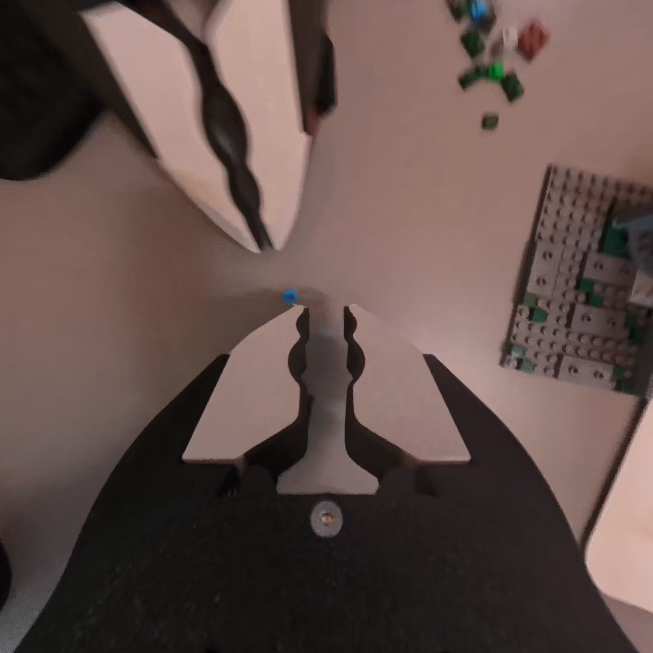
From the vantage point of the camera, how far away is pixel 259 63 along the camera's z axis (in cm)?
9.5

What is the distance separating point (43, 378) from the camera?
170 mm

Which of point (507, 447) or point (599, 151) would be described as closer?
point (507, 447)

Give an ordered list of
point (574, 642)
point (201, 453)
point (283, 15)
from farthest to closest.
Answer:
point (283, 15) → point (201, 453) → point (574, 642)

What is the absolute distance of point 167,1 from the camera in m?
0.102

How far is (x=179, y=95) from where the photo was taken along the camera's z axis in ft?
0.327

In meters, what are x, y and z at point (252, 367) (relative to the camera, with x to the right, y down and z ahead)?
(-0.024, 0.013, 0.089)

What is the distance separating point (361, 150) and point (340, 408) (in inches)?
6.36

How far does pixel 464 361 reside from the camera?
0.176 m

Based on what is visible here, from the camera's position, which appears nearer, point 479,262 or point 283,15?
point 283,15

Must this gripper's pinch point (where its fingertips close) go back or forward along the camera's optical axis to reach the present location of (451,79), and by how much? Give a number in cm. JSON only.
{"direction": "forward", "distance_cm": 2.2}

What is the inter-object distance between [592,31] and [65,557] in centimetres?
46.4

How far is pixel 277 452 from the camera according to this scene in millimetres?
68

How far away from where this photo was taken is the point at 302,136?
0.109 meters

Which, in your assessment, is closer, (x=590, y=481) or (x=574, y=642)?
(x=574, y=642)

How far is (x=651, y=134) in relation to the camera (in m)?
0.171

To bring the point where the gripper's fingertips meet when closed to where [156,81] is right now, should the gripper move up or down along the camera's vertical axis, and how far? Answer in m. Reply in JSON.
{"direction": "up", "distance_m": 0.078}

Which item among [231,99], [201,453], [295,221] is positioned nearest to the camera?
[201,453]

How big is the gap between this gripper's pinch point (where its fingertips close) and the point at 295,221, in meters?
0.065

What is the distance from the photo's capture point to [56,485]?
0.569 ft

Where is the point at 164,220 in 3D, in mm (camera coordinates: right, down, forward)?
(-99, -65, 168)

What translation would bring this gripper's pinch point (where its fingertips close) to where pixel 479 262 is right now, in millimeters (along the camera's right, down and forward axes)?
(96, -32, 29)

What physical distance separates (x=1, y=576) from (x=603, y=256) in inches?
16.65

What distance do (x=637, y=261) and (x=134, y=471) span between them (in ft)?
0.867

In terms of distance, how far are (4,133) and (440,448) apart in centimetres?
25.3

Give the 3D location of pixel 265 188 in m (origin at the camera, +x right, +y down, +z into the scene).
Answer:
(-0.027, -0.061, 0.121)

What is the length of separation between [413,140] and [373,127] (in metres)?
0.026
